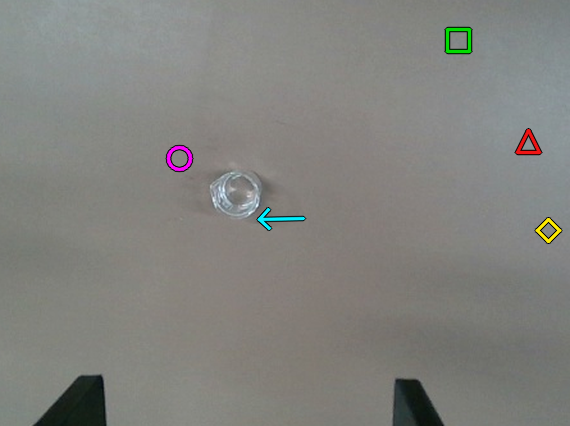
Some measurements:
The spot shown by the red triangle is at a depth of 54 cm.
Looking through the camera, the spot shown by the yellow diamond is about 56 cm away.
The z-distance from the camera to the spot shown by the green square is 52 cm.
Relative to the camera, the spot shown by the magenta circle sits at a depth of 56 cm.
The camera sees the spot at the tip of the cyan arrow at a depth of 57 cm.
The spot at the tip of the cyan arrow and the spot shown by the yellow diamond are 33 cm apart.
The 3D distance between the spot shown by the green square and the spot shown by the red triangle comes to 14 cm.
